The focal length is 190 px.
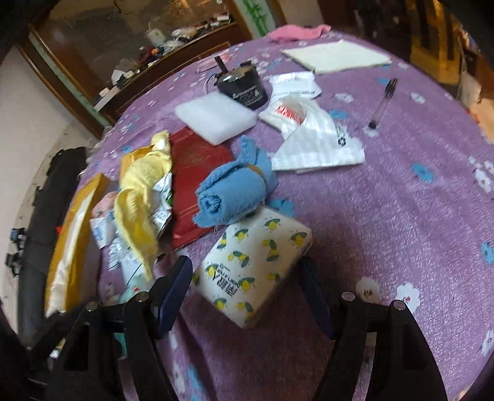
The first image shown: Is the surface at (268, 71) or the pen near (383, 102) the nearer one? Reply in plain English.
The pen near (383, 102).

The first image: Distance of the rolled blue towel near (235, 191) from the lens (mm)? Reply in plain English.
Depth: 117 millimetres.

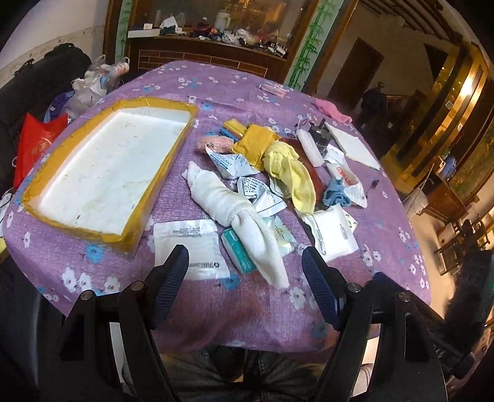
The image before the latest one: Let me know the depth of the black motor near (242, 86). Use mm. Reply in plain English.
Depth: 202 millimetres.

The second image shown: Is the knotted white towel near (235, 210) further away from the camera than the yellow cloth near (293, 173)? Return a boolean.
false

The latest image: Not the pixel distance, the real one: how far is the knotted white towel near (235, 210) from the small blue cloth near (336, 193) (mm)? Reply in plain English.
That's roughly 168 millimetres.

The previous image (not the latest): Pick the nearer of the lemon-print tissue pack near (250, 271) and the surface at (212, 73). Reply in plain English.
It looks like the lemon-print tissue pack near (250, 271) is nearer.

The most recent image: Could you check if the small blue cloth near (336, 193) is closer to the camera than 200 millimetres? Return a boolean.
false

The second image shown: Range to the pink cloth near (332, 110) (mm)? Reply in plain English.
It's about 569 millimetres away.

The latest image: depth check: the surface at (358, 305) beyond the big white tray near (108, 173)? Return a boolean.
false

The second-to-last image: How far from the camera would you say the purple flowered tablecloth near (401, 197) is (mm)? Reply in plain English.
Roughly 106 millimetres.

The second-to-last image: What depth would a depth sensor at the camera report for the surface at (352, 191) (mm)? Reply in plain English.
Maybe 126 millimetres.

